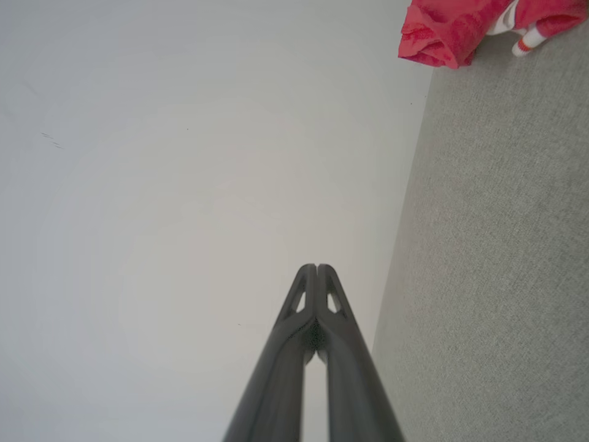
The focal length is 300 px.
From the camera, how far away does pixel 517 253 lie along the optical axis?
16.7cm

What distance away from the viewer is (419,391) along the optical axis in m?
0.30

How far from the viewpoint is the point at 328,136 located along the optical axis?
0.53m

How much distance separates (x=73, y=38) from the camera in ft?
1.50

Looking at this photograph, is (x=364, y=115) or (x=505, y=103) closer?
(x=505, y=103)

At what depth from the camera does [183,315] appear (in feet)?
2.17

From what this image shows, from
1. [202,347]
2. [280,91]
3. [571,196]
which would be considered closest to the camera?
[571,196]

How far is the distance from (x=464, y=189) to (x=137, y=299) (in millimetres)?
640

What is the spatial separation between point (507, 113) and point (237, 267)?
532 millimetres

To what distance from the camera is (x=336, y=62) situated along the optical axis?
0.49 metres

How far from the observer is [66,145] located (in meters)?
0.52

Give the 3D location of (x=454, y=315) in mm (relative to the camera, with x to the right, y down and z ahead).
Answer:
(129, 76, 235)

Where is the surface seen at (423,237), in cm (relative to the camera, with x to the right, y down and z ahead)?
(13.2, 1.7, 30.1)

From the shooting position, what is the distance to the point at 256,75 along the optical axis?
495 millimetres

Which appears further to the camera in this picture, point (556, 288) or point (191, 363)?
point (191, 363)

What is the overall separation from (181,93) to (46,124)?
225mm

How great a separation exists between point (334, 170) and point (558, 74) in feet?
1.37

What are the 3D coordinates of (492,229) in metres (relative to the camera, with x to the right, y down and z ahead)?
(0.130, 0.006, 0.189)

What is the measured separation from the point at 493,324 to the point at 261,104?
456mm

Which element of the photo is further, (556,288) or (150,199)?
(150,199)

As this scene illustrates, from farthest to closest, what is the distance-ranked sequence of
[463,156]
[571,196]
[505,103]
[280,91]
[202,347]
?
[202,347], [280,91], [463,156], [505,103], [571,196]

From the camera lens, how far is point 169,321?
66.3 centimetres

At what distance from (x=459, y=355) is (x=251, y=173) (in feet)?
1.40
